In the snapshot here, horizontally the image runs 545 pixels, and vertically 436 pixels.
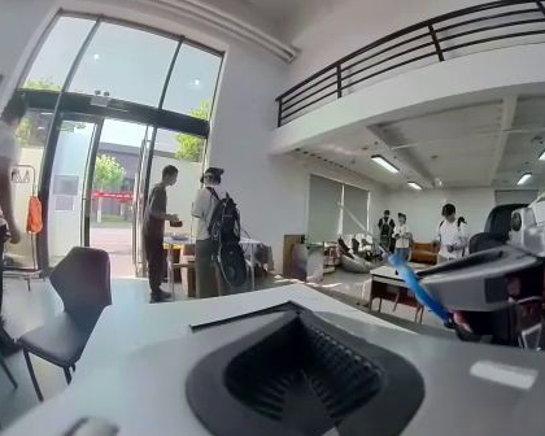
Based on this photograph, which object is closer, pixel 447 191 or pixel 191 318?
pixel 191 318

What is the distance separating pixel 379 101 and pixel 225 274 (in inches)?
104.29

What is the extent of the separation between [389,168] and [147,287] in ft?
15.64

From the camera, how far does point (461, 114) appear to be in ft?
5.79

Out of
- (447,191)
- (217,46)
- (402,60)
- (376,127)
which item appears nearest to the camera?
(402,60)

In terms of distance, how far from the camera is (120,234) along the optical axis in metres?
2.75

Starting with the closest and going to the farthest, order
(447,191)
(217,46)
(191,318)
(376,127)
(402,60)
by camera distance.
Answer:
(191,318), (402,60), (376,127), (217,46), (447,191)

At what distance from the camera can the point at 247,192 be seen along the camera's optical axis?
3697mm

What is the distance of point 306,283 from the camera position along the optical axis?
12.518 ft

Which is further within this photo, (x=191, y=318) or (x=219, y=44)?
(x=219, y=44)

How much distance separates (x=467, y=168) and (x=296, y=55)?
4.84 m

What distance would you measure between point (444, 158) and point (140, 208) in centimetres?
592.9

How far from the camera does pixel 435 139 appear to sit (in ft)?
8.47

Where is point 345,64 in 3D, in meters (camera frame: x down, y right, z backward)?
(-2.534, 1.126, -2.569)

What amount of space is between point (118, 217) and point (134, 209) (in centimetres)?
27.5

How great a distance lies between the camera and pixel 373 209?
17.354 ft

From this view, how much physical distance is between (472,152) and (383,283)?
3.34m

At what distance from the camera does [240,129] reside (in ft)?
11.65

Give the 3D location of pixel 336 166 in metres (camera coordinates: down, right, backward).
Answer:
(-1.445, 1.770, -5.172)

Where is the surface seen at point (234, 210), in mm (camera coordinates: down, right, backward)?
(-77, -415, -2127)

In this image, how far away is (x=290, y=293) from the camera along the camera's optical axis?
0.74 m

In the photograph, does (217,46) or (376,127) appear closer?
(376,127)

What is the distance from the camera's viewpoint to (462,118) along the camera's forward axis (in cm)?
182.8
